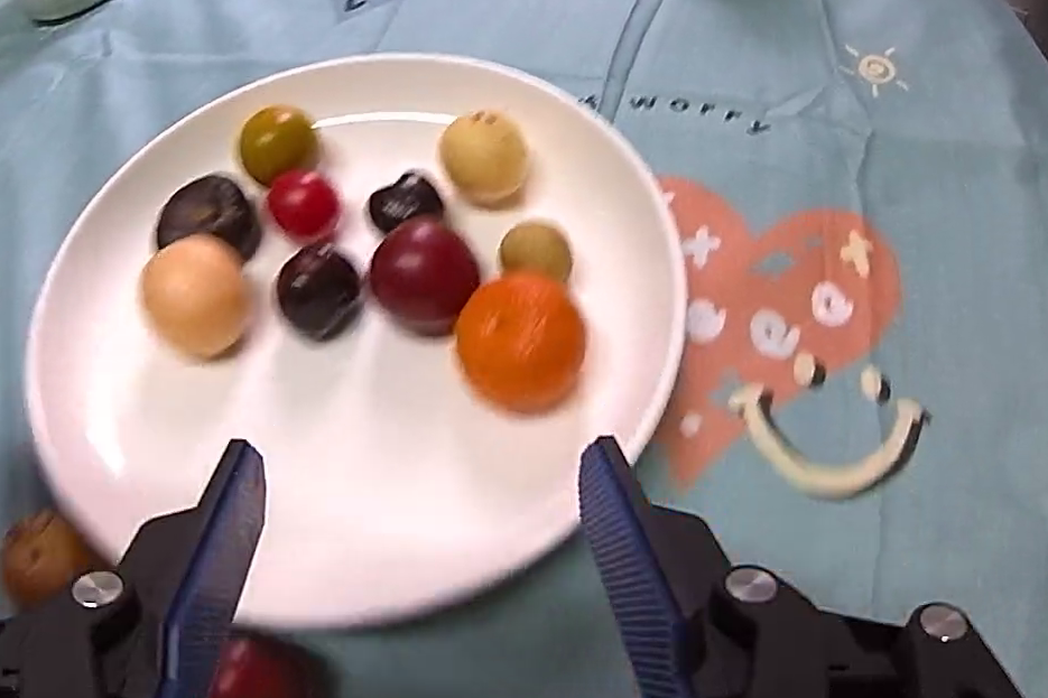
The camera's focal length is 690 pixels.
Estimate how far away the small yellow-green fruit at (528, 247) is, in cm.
25.9
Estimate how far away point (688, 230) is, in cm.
27.7
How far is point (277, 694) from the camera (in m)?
0.168
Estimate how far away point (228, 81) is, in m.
0.395
